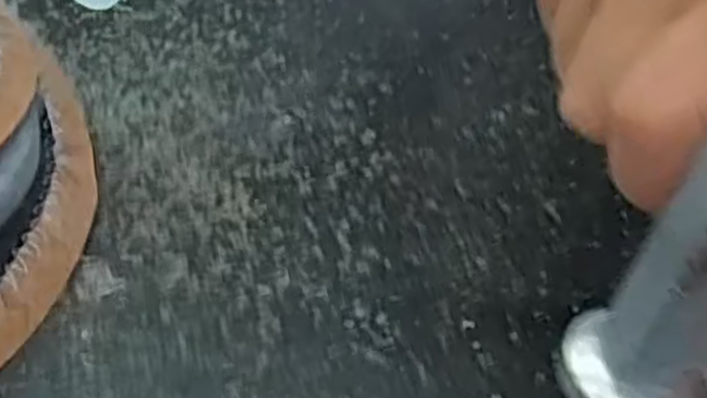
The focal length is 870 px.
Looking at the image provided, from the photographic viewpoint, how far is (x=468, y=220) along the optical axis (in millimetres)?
265

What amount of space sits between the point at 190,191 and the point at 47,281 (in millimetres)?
52

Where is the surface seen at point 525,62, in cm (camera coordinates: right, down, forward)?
(6.0, -4.9, 31.8)

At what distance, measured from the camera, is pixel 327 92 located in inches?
11.56

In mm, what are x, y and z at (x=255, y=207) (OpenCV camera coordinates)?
(-29, 2, 254)

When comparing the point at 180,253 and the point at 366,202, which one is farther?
the point at 366,202

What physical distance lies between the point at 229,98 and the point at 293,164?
0.036 meters

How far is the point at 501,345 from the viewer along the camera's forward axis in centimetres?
23.6

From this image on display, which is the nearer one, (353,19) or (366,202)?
(366,202)

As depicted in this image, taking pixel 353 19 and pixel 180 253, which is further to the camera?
pixel 353 19

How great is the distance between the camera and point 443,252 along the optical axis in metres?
0.255

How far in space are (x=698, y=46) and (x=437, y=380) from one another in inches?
3.94

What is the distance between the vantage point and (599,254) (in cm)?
26.0

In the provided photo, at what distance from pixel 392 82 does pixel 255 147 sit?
0.195 feet

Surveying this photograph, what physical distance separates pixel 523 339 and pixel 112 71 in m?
0.154

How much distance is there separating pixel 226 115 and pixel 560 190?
10.5cm

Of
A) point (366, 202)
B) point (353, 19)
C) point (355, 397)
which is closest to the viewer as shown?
point (355, 397)

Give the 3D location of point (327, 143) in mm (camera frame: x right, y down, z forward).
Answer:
(-9, -18, 279)

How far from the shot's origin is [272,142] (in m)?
0.275

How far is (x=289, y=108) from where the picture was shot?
286 mm

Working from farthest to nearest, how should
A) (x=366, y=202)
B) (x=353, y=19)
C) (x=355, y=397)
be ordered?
(x=353, y=19) > (x=366, y=202) > (x=355, y=397)

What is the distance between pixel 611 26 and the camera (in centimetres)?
19.1

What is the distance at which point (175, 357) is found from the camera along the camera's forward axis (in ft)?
0.715
